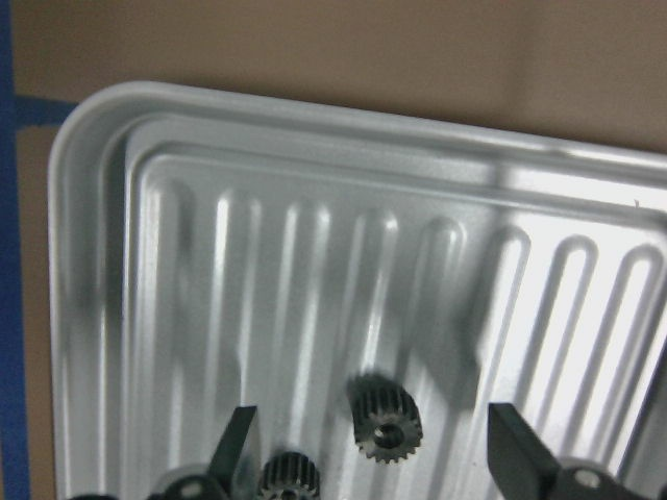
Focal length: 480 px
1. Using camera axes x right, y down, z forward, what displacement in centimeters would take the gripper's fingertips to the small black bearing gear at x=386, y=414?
(0.3, -1.0, -1.5)
